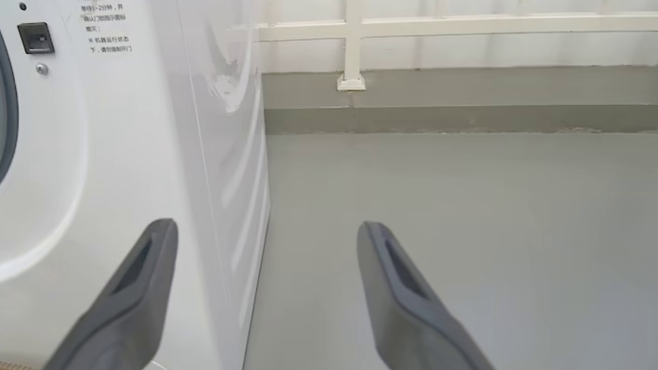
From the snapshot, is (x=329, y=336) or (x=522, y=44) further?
(x=522, y=44)

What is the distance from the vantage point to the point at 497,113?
40.60 inches

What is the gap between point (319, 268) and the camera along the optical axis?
714mm

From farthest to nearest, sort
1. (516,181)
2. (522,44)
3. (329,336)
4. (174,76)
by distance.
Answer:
(522,44)
(516,181)
(329,336)
(174,76)

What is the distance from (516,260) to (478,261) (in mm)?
56

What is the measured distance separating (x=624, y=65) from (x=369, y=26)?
643mm

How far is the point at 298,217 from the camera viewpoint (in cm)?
80.9

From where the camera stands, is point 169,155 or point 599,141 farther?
point 599,141

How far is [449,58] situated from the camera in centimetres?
115.6

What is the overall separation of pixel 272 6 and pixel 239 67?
570mm

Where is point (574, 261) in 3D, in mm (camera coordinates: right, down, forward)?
(354, 111, 729)

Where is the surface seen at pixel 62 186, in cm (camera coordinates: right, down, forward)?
(-21.7, 0.2, 34.3)

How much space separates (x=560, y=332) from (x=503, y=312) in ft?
0.22

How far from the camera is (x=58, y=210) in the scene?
1.159 feet

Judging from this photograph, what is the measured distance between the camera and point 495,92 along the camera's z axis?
1069mm

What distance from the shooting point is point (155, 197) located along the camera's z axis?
0.33 meters

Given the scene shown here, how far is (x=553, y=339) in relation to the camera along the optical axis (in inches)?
24.38

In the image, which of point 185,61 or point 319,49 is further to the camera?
point 319,49

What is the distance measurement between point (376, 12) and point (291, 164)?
397 millimetres

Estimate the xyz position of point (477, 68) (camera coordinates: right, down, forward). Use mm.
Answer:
(367, -294, 1186)

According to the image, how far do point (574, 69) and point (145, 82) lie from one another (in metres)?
1.16

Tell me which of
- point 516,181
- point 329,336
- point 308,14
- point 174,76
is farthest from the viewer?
point 308,14

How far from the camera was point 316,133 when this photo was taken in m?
1.05
